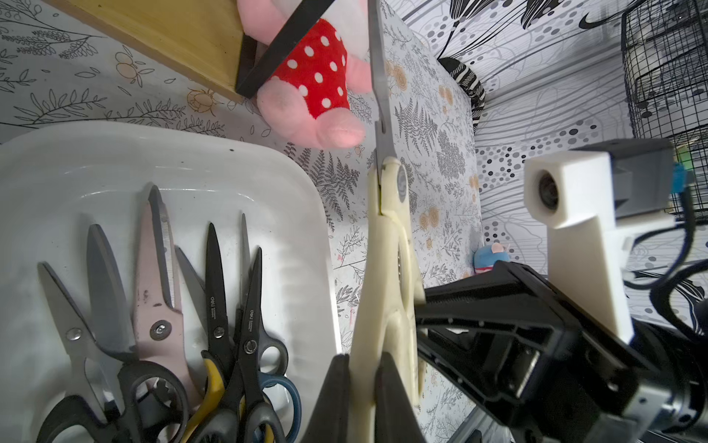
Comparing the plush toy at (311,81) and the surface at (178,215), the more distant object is the plush toy at (311,81).
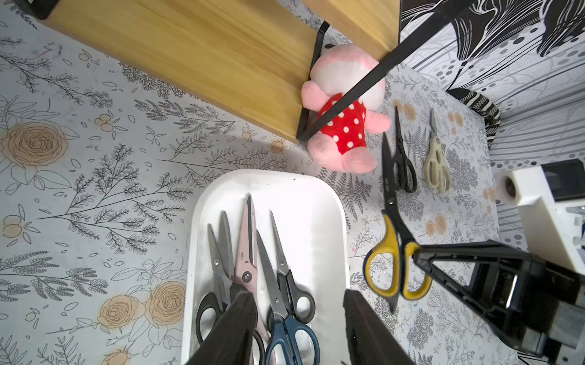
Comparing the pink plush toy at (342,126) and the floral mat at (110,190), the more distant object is the pink plush toy.
